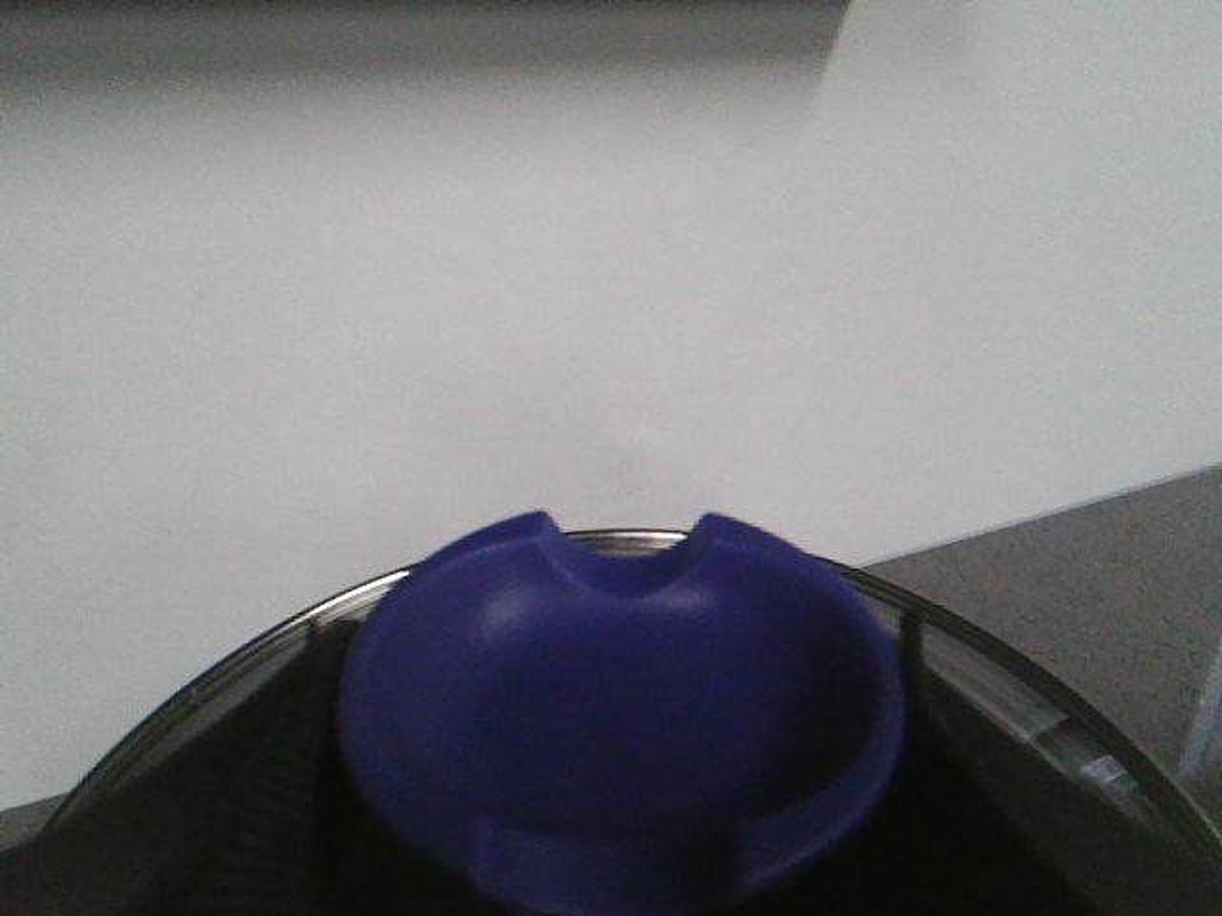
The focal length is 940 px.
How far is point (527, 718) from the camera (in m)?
0.10
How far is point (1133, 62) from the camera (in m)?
0.46
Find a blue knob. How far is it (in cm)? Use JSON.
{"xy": [608, 735], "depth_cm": 9.8}
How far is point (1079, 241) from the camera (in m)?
0.50
